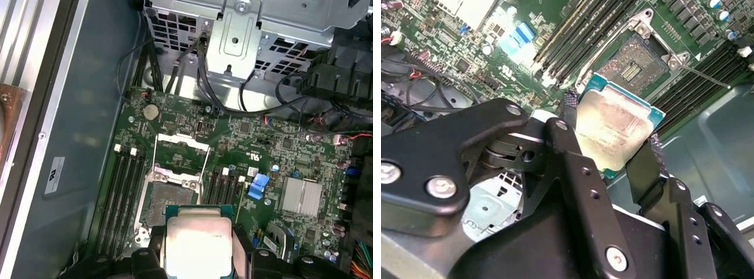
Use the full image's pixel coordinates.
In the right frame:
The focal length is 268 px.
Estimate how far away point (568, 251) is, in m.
0.066
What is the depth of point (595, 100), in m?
0.136
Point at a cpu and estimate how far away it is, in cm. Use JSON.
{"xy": [619, 117], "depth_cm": 14.0}
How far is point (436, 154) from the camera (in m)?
0.068
